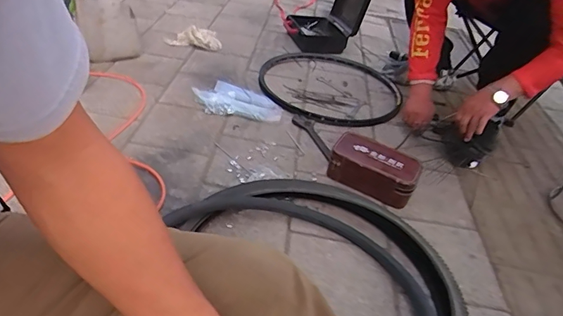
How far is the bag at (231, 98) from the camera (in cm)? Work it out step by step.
Edges: (193, 92), (282, 110)
Actual size ≈ 31.6 cm
Size in the image = √((282 - 193)² + (110 - 92)²) = 91 px
Focal length ≈ 430 px
Depth = focal length · actual size / size in the image = 430 · 31.6 / 91 = 149.3 cm
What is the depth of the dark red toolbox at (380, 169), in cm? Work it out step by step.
Edges: (331, 149), (415, 188)
Actual size ≈ 25.7 cm
Size in the image = √((415 - 331)² + (188 - 149)²) = 93 px
Depth = focal length · actual size / size in the image = 430 · 25.7 / 93 = 118.8 cm
